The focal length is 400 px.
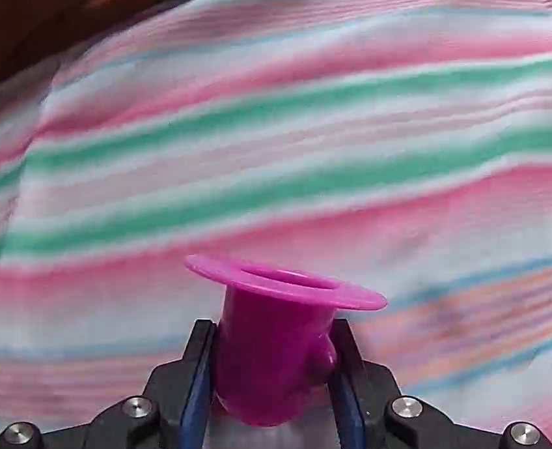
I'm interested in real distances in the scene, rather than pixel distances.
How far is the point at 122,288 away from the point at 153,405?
7.8 cm

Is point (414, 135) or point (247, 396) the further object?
point (414, 135)

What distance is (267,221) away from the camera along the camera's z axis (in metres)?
0.15

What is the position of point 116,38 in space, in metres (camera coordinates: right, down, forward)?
(-0.097, -0.114, 0.213)

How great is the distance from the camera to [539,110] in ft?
0.51

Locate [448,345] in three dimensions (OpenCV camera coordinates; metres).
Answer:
(0.057, 0.040, 0.120)

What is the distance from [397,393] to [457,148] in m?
0.11

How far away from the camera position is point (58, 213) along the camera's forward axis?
0.543 feet

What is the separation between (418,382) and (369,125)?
105 millimetres

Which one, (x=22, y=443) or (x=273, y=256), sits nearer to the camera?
(x=22, y=443)

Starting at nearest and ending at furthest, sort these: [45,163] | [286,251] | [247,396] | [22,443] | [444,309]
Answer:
[22,443] < [247,396] < [444,309] < [286,251] < [45,163]

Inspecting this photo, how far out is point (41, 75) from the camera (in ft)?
0.72

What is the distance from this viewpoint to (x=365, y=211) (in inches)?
5.81

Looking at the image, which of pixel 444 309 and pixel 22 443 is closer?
pixel 22 443

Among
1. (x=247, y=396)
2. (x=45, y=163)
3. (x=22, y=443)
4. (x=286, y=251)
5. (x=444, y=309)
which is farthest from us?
(x=45, y=163)

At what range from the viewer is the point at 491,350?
11.6 cm

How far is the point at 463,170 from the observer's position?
0.486 ft

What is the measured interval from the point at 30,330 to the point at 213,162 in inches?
4.24

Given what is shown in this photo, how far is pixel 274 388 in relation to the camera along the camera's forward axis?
100 mm

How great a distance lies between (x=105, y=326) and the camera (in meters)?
0.14

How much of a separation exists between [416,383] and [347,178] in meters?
0.08

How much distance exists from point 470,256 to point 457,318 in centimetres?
2.4

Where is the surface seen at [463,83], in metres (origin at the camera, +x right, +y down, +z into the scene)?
(0.090, -0.067, 0.168)
